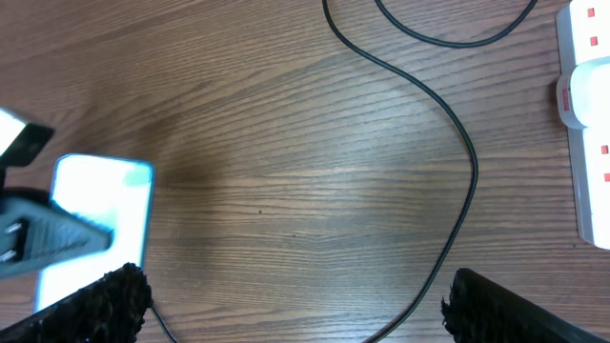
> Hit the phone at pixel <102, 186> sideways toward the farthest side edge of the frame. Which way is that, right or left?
right
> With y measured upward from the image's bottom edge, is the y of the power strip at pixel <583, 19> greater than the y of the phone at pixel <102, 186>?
yes
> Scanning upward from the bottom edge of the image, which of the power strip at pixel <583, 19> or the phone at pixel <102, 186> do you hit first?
the phone
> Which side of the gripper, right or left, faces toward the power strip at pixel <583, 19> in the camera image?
right
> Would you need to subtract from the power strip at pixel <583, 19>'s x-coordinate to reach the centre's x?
yes
